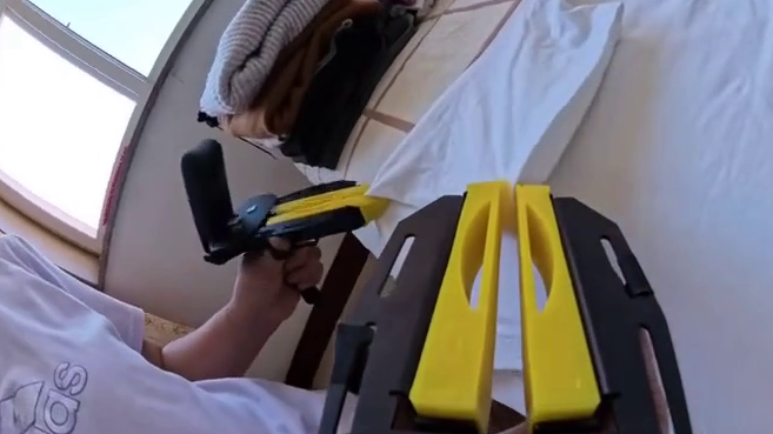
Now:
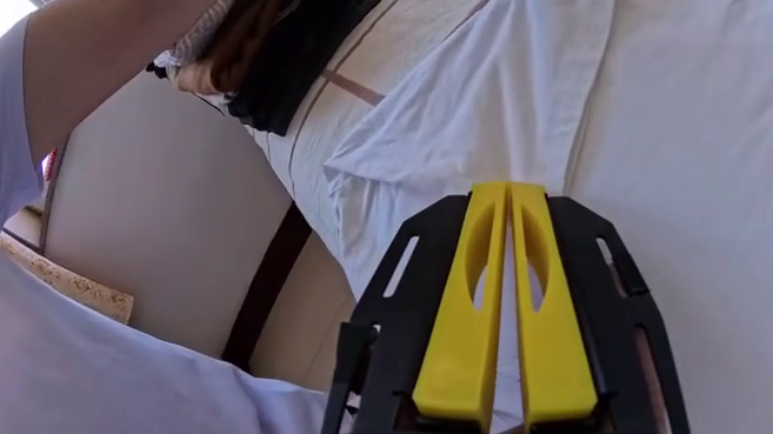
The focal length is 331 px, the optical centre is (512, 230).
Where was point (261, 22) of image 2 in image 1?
[304, 72]
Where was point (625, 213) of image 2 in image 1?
[609, 193]
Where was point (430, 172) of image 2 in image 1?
[458, 183]
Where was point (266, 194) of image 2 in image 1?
hidden
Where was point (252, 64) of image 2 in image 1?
[300, 108]
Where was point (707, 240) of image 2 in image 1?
[677, 205]
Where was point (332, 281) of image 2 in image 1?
hidden
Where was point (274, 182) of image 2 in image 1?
hidden
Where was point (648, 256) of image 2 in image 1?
[629, 226]
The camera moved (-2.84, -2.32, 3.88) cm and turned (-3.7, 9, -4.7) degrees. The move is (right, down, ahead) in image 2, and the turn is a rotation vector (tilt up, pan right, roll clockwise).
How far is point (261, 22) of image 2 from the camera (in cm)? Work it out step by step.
Same point in image 1: (304, 72)
Lens distortion: too large to triangulate
Depth ≈ 32.4 cm
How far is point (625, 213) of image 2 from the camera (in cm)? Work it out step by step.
Same point in image 1: (609, 193)
Lens distortion: small
Without the rotation = (609, 193) rotated by (3.7, -9, 4.7) degrees = (559, 179)
Parallax in x = 559 − 625 = -66 px
Pixels from centre = 559 − 512 = 47 px
Depth = (focal length × move right − pixels from centre × move ahead) / parallax = (331 × (-2.84) − 47 × 3.88) / (-66) = (-940.04 − 182.36) / (-66) = -1122.4 / (-66) = 17.0 cm
